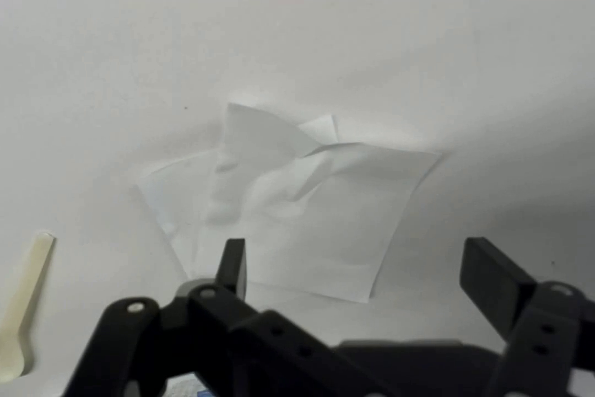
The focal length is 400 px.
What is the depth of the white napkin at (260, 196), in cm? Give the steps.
True size ≈ 16.3 cm
Edges: (144, 179), (399, 217)
Apparent size = √((399 - 144)² + (217 - 179)²) = 258 px
Depth = focal length × true size / apparent size = 400 × 16.3 / 258 = 25.3 cm
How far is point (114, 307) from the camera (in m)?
0.11
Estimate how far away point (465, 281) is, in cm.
15.7
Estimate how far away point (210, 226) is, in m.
0.26
